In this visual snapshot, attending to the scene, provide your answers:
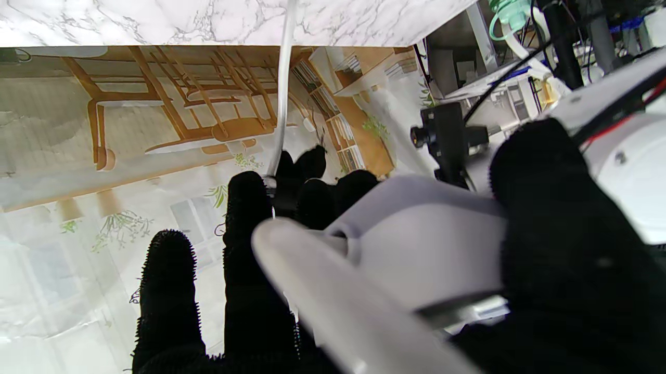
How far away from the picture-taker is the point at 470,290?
64 mm

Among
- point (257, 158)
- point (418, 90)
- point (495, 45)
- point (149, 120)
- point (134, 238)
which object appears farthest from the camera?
point (495, 45)

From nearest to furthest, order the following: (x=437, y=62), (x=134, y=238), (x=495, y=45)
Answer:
(x=134, y=238) < (x=495, y=45) < (x=437, y=62)

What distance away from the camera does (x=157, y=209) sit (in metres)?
0.57

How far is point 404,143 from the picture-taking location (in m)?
1.22

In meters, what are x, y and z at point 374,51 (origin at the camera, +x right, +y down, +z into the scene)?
(0.208, -0.589, 1.206)

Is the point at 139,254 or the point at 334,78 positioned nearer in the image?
the point at 139,254

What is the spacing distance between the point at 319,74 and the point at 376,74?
1.063 feet

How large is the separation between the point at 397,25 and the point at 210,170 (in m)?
0.55

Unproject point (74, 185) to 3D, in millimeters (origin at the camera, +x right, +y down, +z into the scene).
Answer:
(-452, -8, 506)

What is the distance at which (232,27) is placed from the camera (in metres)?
0.46

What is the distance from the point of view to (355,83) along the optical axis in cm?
120.6

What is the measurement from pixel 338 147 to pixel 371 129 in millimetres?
214

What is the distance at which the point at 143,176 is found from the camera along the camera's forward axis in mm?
575

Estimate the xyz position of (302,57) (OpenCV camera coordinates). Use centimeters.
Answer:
(-8.6, -49.6, 106.8)

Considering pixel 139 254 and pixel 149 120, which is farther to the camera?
pixel 149 120

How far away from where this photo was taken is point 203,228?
1.992ft

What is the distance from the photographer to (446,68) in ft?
7.59

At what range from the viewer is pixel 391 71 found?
1.27m

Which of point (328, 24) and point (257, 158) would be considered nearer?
point (328, 24)

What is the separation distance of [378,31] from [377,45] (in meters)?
0.07

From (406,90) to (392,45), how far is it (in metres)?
0.54

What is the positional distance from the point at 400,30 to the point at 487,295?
77.0 cm
